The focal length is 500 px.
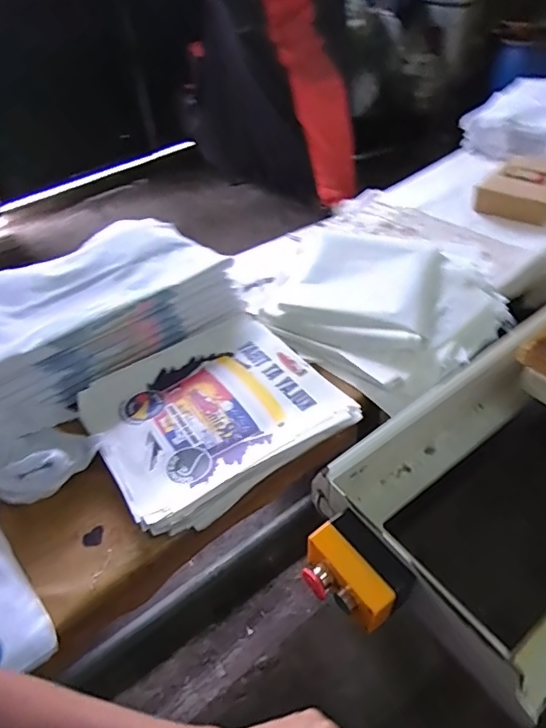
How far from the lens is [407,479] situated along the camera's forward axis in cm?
73.7

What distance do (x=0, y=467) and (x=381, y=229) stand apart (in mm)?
1195

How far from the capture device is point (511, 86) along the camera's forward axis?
1.86 m

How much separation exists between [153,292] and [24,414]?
33.7 centimetres

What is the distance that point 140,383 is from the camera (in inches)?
37.47

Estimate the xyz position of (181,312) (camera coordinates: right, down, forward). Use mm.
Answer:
(-194, -108, 1051)

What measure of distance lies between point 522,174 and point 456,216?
0.743 ft

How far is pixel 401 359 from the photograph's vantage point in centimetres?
96.2

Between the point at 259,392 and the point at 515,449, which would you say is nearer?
the point at 259,392

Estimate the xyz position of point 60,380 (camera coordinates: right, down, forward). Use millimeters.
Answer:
(-406, 32, 948)

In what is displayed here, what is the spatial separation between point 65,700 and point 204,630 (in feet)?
3.64

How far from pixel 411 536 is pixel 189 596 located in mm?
657

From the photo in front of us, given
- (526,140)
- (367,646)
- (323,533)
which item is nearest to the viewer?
(323,533)

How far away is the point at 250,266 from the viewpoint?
53.35 inches

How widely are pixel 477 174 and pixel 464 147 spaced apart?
215 mm

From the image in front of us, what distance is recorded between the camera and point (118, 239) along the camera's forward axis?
115.7cm

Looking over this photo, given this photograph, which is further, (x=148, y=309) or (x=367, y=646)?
(x=367, y=646)

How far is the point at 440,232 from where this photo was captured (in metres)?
1.50

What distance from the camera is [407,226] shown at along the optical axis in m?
1.52

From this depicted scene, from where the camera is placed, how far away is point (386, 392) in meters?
0.94

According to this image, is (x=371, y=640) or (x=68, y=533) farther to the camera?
(x=371, y=640)

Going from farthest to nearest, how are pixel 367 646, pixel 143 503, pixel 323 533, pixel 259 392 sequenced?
1. pixel 367 646
2. pixel 259 392
3. pixel 143 503
4. pixel 323 533

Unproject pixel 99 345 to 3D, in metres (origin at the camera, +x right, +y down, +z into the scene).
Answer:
(-0.340, -0.036, 0.972)
